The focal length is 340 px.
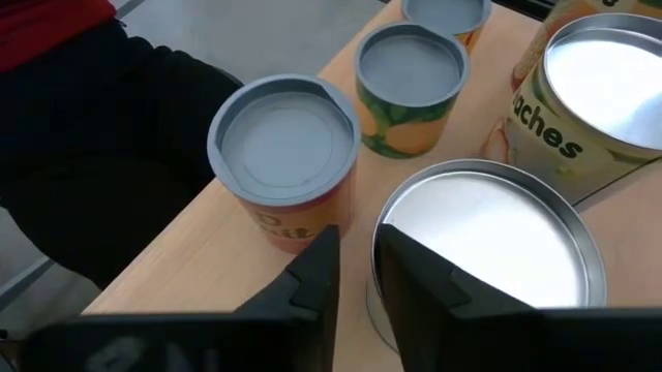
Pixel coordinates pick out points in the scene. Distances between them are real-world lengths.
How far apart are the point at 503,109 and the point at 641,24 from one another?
0.10m

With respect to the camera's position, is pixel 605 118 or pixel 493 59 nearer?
pixel 605 118

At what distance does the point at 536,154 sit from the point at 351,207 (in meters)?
0.09

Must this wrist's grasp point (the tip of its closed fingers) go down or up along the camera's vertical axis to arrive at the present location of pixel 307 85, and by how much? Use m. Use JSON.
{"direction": "up", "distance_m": 0.064}

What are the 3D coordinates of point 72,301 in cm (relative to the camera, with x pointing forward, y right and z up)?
(89.6, -69.0, -30.6)

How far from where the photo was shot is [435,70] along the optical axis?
7.18 inches

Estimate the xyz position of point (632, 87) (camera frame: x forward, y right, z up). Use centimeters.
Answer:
(13.1, 11.9, 3.9)

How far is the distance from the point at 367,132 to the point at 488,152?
0.233 feet

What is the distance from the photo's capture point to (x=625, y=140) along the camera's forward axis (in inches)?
4.63

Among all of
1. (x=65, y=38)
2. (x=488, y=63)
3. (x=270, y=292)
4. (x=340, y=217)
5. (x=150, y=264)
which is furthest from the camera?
(x=65, y=38)

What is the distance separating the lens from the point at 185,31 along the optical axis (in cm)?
152.1

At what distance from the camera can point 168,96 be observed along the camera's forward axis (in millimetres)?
532

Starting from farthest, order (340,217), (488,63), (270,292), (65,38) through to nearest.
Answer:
1. (65,38)
2. (488,63)
3. (340,217)
4. (270,292)

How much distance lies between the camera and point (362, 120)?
207 mm

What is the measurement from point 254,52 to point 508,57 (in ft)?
4.46

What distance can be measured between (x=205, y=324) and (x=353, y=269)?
16.7 cm

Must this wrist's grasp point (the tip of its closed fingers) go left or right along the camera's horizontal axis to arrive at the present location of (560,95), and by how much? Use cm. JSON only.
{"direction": "right", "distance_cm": 7.9}

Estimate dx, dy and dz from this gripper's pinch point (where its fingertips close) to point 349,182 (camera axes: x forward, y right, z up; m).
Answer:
(0.037, -0.002, 0.021)

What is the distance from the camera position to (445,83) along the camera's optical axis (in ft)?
0.58

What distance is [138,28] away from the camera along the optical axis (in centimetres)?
154.3

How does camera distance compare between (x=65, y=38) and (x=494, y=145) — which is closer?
(x=494, y=145)

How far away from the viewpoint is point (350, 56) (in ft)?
0.85

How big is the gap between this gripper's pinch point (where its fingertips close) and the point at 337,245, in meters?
0.02

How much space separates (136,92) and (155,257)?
16.06 inches

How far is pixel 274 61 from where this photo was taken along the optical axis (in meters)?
1.41

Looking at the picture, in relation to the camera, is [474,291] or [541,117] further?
[541,117]

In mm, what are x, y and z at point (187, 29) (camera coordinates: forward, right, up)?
(1527, -648, 724)
